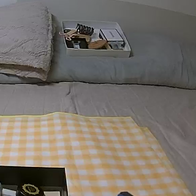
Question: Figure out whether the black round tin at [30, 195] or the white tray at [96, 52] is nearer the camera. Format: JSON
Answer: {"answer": "black round tin"}

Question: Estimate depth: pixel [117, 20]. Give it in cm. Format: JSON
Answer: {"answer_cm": 143.5}

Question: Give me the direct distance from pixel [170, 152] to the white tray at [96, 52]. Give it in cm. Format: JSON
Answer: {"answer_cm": 65.5}

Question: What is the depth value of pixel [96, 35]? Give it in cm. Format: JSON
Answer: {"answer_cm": 127.6}

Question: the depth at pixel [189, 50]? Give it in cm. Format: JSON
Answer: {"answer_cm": 138.0}

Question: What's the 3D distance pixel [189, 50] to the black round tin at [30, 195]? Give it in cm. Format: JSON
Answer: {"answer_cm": 126.3}

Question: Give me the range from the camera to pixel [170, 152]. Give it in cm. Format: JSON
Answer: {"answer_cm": 66.4}

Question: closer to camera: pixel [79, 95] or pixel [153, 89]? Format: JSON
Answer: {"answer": "pixel [79, 95]"}

